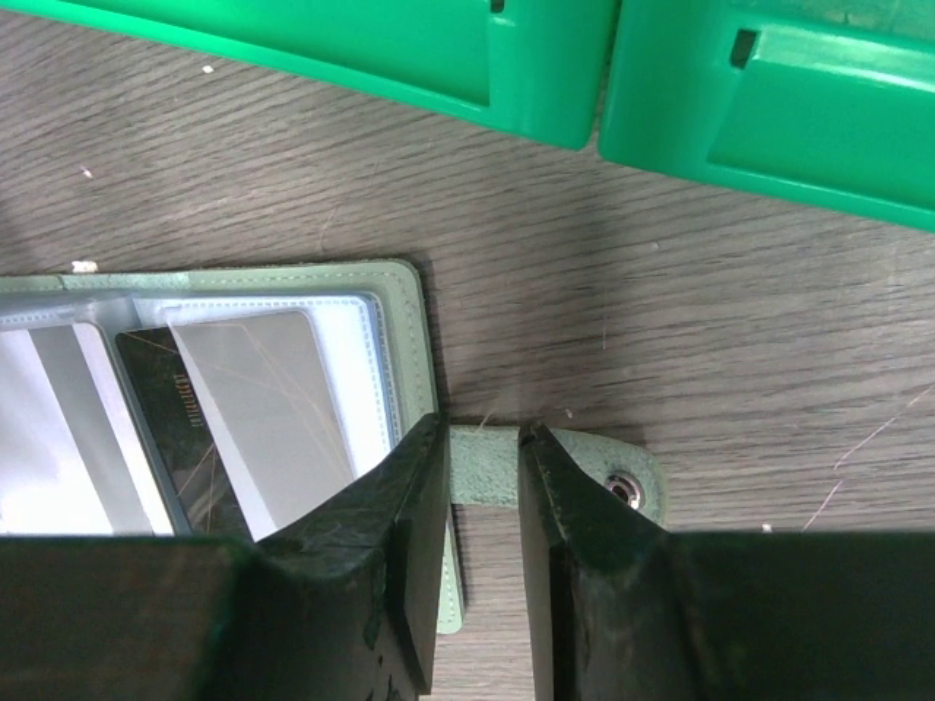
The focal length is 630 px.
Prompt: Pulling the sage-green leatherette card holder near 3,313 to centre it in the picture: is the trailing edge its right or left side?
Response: left

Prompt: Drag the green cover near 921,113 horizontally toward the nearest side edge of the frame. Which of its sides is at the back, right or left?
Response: left

